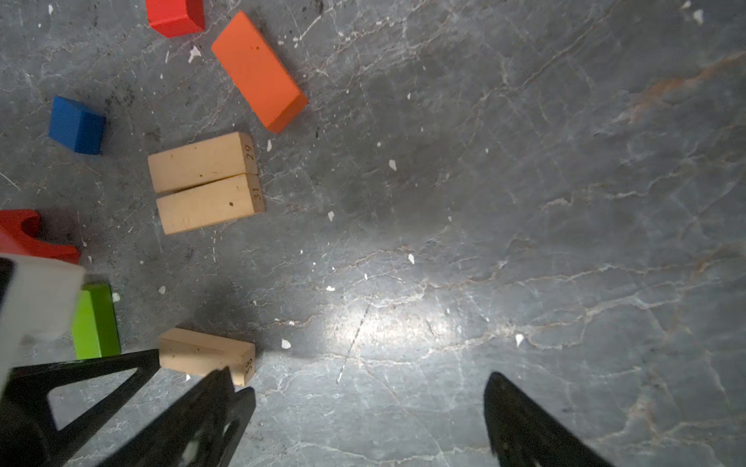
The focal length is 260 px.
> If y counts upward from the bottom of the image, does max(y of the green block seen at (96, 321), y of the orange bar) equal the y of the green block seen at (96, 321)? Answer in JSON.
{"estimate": "no"}
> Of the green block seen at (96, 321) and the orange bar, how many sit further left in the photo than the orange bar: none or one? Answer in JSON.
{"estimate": "one"}
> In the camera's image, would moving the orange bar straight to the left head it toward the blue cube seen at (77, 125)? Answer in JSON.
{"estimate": "yes"}
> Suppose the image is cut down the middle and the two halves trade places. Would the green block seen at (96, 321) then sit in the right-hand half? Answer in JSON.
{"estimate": "yes"}
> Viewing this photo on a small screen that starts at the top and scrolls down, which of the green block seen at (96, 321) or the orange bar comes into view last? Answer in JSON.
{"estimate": "the green block"}
